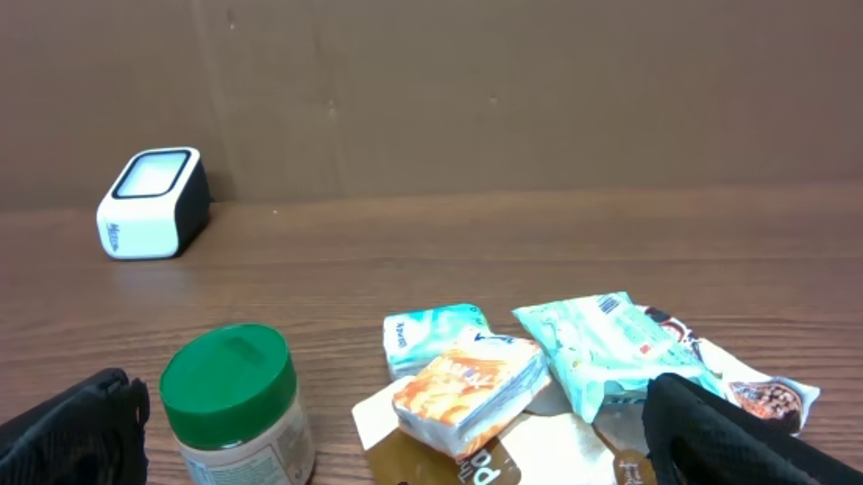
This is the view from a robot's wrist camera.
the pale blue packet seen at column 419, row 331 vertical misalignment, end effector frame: down: 15 centimeters
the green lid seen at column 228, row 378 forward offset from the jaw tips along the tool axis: 12 centimeters
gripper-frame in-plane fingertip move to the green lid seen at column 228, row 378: left: 9 centimeters, down: 11 centimeters
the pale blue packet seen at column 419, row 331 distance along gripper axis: 22 centimeters
